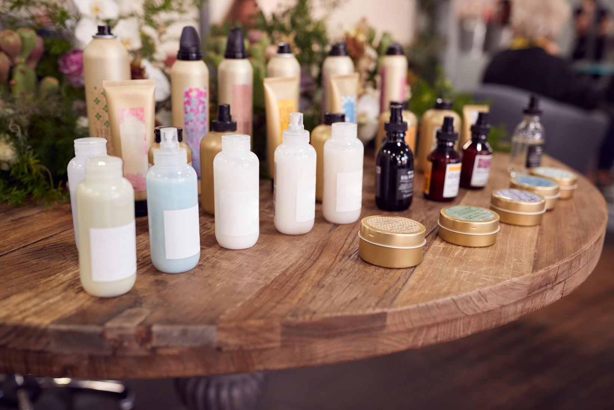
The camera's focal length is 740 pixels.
(1) Give me the width of the white plastic bottle at (x=106, y=229), please. In meters, please. Tell me briefly.
Solution: About 0.061 m across.
(2) How wide is the black glass bottle at (x=395, y=165) where the fingers would close on it (meters)? Answer in a sentence.
Solution: I'd estimate 0.055 m.
(3) Planning a pinch grasp on the light blue bottle at (x=172, y=207): how wide is it (meters)? Tell me briefly.
Solution: Just about 0.056 m.
(4) What size is the black glass bottle at (x=395, y=165) along its longest edge (meters)? Tell me briefly.
Solution: Probably 0.154 m.
(5) Could you tell me whether the gold metal tin at (x=391, y=241) would fit into a gap 0.2 m wide? Reply YES or NO.
Solution: YES.
(6) Which of these two is further from the camera: the white plastic bottle at (x=106, y=229), the gold pump bottle at (x=190, y=92)? Tell me briefly.
Solution: The gold pump bottle, I'd say.
